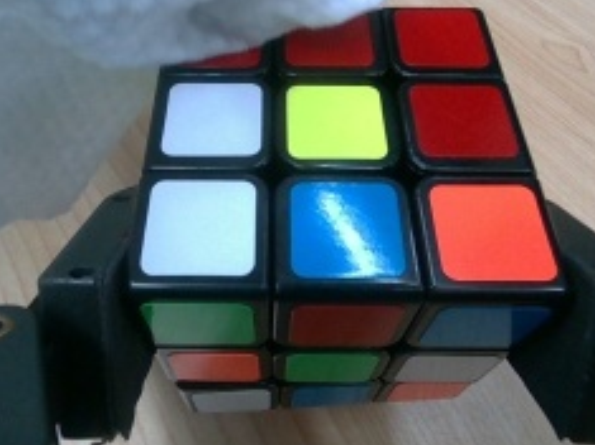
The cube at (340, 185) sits 7.0 cm from the camera.
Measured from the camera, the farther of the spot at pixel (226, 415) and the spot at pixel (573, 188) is the spot at pixel (573, 188).
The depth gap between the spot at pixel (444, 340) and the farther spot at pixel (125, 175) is 10.2 cm.
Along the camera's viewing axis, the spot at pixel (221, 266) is 6.6 cm out.
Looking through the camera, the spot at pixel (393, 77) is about 7.8 cm away.
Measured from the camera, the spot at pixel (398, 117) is 7.5 cm away.
